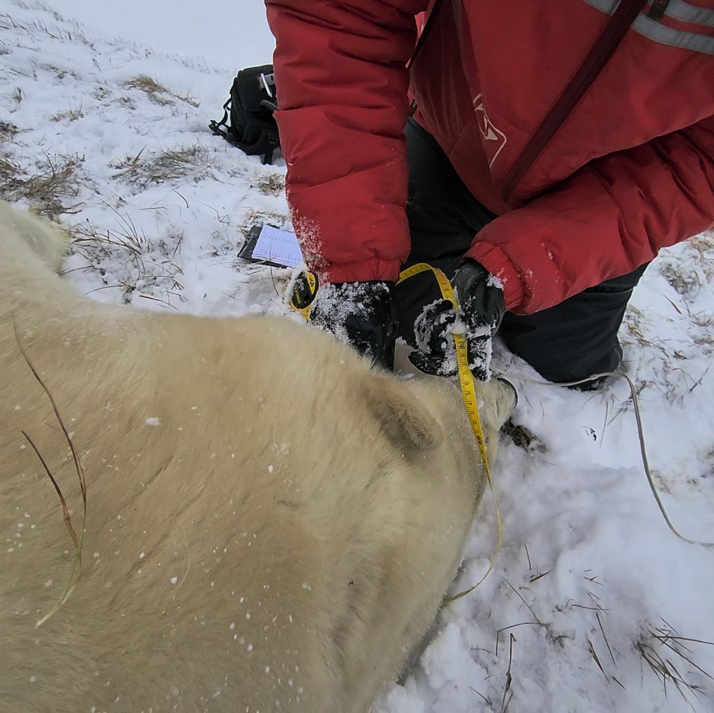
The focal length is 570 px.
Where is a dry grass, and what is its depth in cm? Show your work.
Pixel: (58, 489)
Opposite edges: (15, 331), (71, 595)
Size in the image = √((71 - 15)² + (595 - 331)²) = 270 px
Actual size ≈ 24.1 cm
Depth = focal length × actual size / size in the image = 570 × 24.1 / 270 = 50.9 cm
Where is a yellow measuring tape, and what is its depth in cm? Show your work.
Pixel: (468, 399)
Opposite edges: (436, 268), (491, 571)
Size in the image = √((491 - 436)² + (571 - 268)²) = 308 px
Actual size ≈ 45.9 cm
Depth = focal length × actual size / size in the image = 570 × 45.9 / 308 = 84.9 cm
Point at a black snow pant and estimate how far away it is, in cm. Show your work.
Pixel: (446, 246)
Opposite edges: (410, 196), (611, 370)
Size in the image = √((611 - 410)² + (370 - 196)²) = 266 px
Actual size ≈ 51.4 cm
Depth = focal length × actual size / size in the image = 570 × 51.4 / 266 = 110.1 cm
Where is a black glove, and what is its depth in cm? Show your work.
Pixel: (472, 326)
Opposite edges: (432, 373), (491, 274)
Size in the image = √((491 - 432)² + (373 - 274)²) = 115 px
Actual size ≈ 17.3 cm
Depth = focal length × actual size / size in the image = 570 × 17.3 / 115 = 85.7 cm
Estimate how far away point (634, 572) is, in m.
0.85
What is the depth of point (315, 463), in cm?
59.4
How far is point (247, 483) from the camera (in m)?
0.56
